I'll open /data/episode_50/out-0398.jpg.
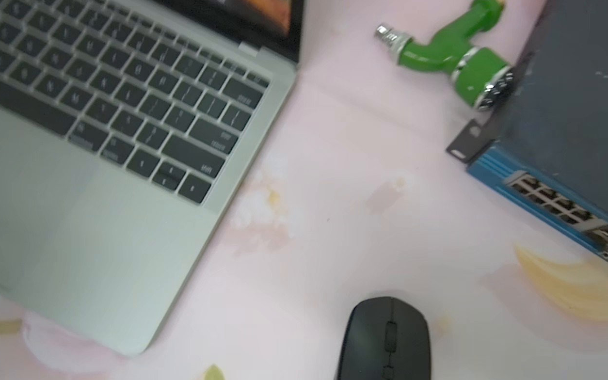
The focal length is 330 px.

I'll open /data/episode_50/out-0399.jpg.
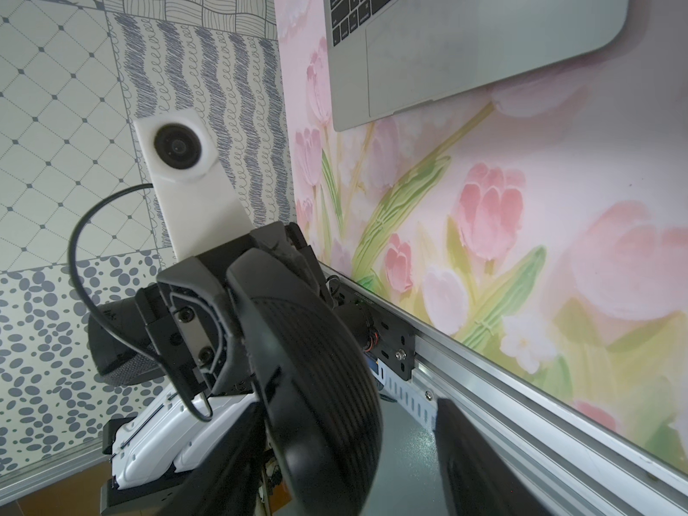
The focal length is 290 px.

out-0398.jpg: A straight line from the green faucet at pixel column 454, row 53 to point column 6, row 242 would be 0.328 m long.
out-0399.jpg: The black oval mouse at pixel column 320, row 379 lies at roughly 0.072 m from the camera.
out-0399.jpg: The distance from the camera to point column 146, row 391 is 0.598 m.
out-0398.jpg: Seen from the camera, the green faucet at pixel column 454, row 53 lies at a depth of 0.249 m.
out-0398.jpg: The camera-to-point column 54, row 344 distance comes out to 0.223 m.
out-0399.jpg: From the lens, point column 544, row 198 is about 0.198 m away.
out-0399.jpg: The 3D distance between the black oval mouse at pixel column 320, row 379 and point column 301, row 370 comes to 0.005 m.
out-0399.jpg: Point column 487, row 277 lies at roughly 0.248 m from the camera.
